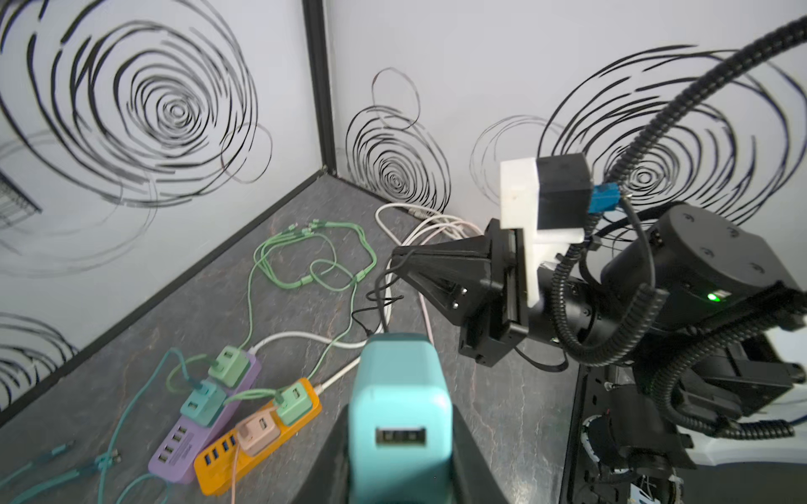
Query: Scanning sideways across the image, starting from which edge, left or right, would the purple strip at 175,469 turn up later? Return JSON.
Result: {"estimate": "right"}
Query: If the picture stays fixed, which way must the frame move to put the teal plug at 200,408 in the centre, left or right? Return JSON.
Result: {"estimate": "left"}
